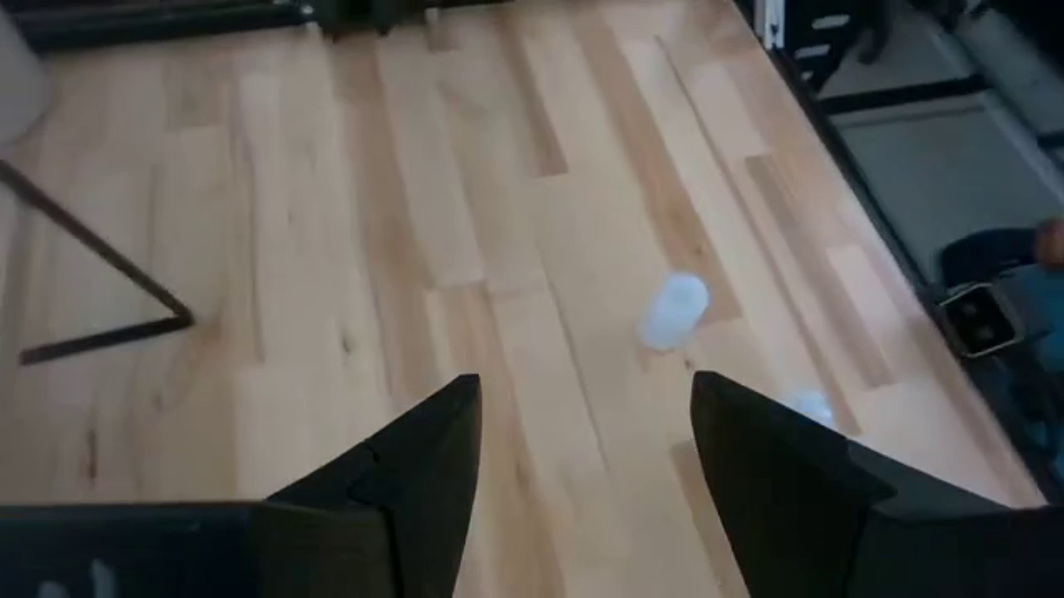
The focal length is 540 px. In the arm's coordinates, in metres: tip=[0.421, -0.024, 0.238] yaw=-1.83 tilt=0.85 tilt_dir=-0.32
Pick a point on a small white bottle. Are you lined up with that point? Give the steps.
Small white bottle: pixel (682, 301)
Going straight down, the gripper lands at: (528, 531)
Offset right in the image ≈ 0.089 m
Offset up in the image ≈ 0.124 m
Image right, in the arm's axes = (cos(yaw), sin(yaw)) = (cos(-1.83), sin(-1.83)) = (-0.256, -0.967)
Image up, in the arm's axes = (-sin(yaw), cos(yaw)) = (0.967, -0.256)
Move = offset right · image right + offset up · image up = 0.089 · (-0.256, -0.967) + 0.124 · (0.967, -0.256) = (0.097, -0.118) m
Goal = tip + move = (0.421, -0.024) + (0.097, -0.118) = (0.518, -0.142) m
Length of the move = √(0.097² + (-0.118)²) = 0.153 m
Lined up (within 0.02 m)? 0.153 ≥ 0.02, so no
